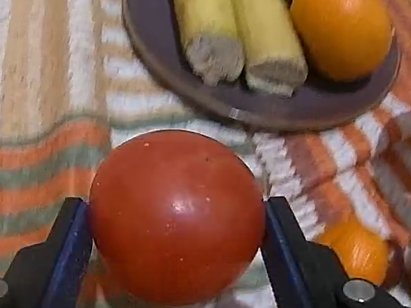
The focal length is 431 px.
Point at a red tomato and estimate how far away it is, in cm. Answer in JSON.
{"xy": [177, 215], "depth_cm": 9.7}
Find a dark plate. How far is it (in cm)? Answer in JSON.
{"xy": [156, 40], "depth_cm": 25.4}
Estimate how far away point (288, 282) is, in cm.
8.8
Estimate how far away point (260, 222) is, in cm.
10.9
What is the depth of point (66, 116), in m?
0.210
